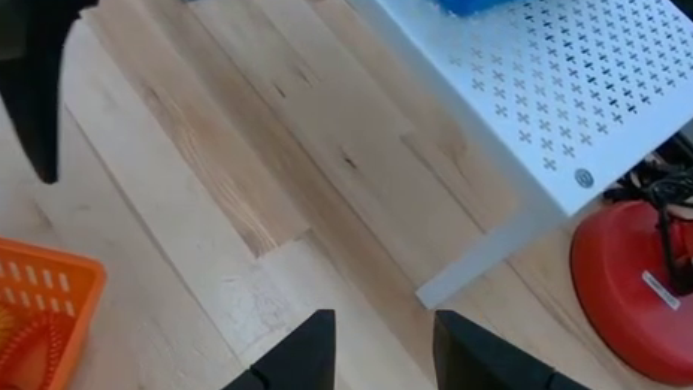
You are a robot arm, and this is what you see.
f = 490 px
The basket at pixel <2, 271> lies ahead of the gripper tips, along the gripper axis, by 10.7 centimeters.
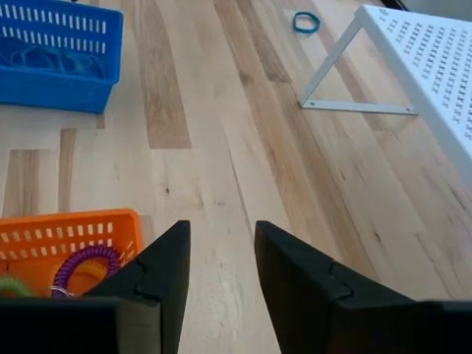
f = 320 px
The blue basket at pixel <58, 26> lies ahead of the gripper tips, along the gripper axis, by 29.2 centimeters.
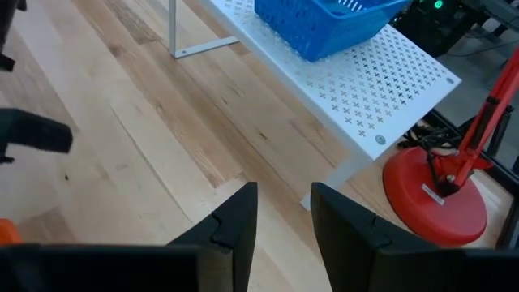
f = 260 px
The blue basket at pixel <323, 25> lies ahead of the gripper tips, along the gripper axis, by 15.0 centimeters.
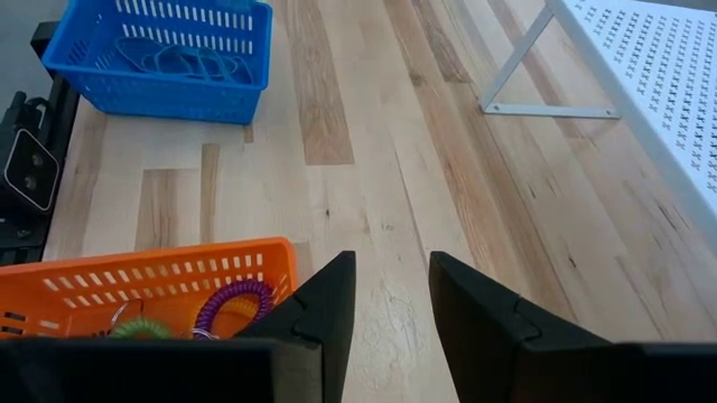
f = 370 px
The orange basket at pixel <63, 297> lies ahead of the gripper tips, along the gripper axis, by 8.2 centimeters.
